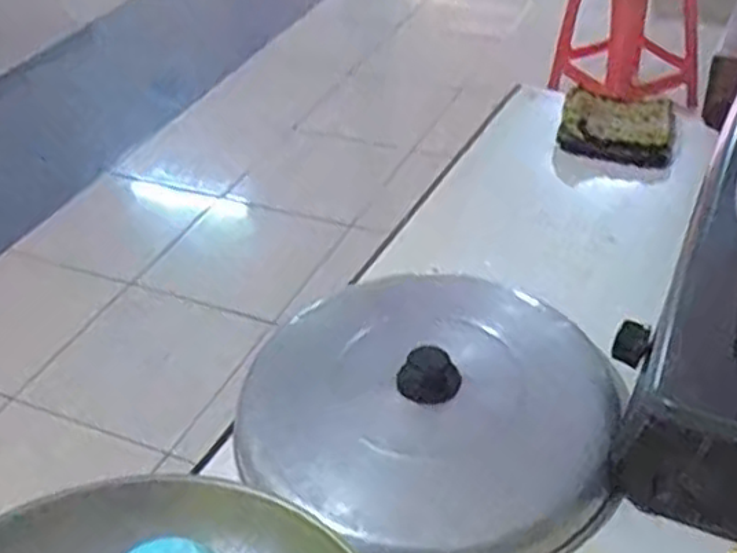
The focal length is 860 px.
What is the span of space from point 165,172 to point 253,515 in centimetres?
207.4

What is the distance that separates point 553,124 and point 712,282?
54.5 cm

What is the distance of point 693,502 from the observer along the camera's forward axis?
66.2 cm

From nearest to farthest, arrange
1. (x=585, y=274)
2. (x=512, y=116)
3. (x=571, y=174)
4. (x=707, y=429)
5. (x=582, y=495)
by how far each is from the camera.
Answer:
1. (x=707, y=429)
2. (x=582, y=495)
3. (x=585, y=274)
4. (x=571, y=174)
5. (x=512, y=116)

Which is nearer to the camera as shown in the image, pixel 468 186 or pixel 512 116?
pixel 468 186

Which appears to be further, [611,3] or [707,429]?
[611,3]

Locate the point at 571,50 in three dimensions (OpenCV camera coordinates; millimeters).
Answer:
(619, -690, 2603)

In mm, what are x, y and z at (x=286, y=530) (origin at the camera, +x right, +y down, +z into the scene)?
(-58, 180, 613)

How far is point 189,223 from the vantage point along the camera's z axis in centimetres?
234.4

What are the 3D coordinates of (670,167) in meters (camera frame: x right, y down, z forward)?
(0.393, -0.143, 1.108)

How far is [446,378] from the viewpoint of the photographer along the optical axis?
2.531ft

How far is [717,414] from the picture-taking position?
0.63 m

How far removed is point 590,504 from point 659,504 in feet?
0.18

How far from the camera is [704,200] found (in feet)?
2.63

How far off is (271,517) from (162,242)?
171.7 centimetres

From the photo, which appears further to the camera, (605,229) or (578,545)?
(605,229)

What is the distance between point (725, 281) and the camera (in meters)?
0.68

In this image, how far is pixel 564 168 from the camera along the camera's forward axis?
1.11 metres

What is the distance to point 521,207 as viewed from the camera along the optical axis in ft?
3.48

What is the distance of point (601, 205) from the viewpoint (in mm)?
1056

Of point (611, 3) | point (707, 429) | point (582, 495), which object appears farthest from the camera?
point (611, 3)

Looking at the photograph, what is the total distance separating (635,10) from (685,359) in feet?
6.90

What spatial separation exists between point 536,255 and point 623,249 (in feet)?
0.34
